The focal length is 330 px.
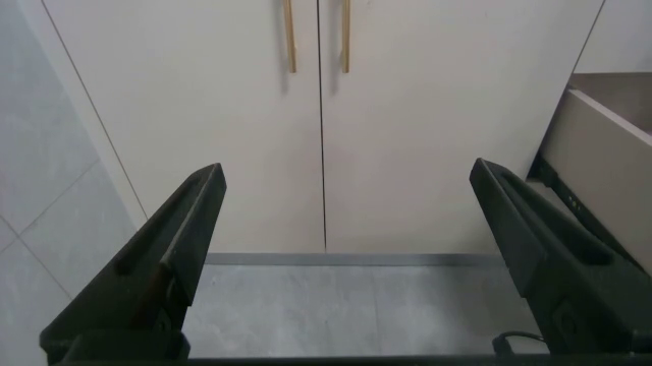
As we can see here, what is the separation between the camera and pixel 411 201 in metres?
0.687

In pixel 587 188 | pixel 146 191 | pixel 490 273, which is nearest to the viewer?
pixel 587 188

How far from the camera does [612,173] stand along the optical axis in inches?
17.71

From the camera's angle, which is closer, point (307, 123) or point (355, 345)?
point (307, 123)

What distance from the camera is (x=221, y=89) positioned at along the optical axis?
545mm

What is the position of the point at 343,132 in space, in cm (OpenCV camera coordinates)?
(3.4, -10.2, 59.0)

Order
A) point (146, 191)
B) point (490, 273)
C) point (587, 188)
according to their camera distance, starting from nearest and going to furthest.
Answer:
point (587, 188), point (146, 191), point (490, 273)

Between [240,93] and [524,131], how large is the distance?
0.495 m

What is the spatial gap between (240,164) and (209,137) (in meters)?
0.075

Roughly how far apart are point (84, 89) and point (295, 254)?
0.566m

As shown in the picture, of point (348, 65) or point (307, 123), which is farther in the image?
point (307, 123)

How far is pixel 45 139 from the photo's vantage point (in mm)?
521

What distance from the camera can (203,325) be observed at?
2.529 ft

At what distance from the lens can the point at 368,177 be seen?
650 millimetres

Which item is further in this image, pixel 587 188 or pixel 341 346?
pixel 341 346

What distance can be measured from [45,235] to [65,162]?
12.4 cm

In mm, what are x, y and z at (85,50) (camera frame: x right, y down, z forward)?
(-372, -218, 509)

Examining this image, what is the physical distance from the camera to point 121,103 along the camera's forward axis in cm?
56.2

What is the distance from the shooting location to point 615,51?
19.50 inches

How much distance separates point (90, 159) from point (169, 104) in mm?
195

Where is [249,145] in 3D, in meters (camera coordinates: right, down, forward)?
(-0.138, -0.081, 0.609)

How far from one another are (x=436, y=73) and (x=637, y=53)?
0.301m

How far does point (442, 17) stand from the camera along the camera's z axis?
0.471 meters
